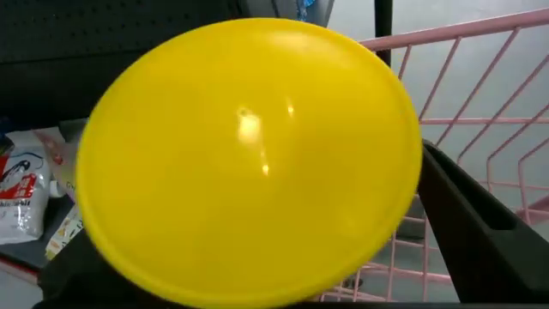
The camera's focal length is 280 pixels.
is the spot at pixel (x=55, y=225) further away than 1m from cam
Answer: No
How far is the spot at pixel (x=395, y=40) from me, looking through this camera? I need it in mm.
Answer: Somewhere near 184mm.
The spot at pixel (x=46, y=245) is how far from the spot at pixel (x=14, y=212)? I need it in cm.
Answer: About 9.1cm.
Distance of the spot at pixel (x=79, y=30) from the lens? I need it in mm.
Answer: It's roughly 371mm from the lens.
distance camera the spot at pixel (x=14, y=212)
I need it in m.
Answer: Around 0.483m.
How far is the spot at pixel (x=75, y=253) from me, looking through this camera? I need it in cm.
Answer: Around 7.1cm.
